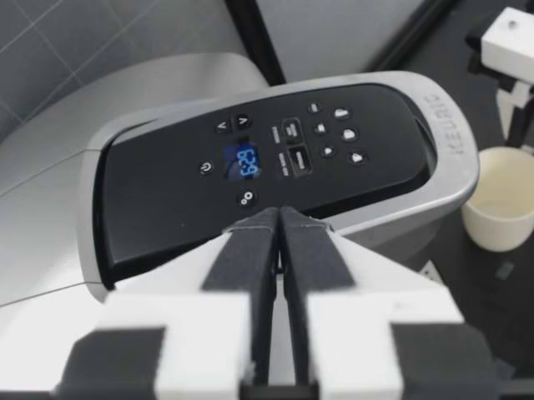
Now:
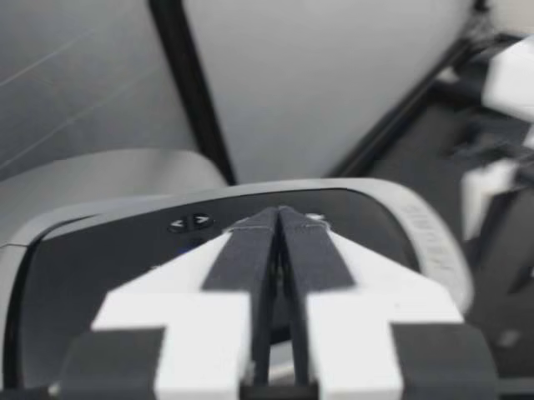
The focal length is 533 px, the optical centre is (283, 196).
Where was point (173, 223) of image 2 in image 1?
[218, 125]
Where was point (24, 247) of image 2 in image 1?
[99, 151]
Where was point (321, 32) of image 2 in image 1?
out of view
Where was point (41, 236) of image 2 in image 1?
[111, 141]
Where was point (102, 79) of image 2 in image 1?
out of view
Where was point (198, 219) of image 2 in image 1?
[240, 120]
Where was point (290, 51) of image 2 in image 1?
out of view
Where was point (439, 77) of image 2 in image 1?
out of view
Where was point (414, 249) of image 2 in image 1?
[431, 137]
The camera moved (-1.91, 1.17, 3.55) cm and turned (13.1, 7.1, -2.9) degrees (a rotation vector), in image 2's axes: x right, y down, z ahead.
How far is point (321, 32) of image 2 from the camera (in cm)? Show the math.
In image 1: out of view, so can't triangulate
Depth by eye ≈ 51.9 cm
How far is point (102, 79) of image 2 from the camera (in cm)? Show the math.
In image 1: out of view, so can't triangulate
Depth by eye ≈ 37.3 cm
